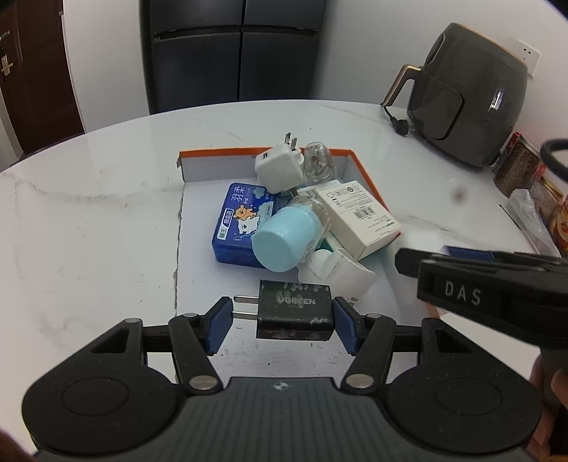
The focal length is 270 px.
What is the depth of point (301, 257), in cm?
21.1
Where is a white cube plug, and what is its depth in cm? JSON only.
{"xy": [277, 170], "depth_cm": 25.9}
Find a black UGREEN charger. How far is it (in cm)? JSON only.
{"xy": [295, 313], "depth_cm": 14.1}
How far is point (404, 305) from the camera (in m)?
0.25
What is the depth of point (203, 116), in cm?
45.1
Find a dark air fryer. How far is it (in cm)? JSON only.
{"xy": [472, 96], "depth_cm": 35.8}
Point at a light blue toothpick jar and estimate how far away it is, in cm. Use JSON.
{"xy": [284, 241], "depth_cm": 20.0}
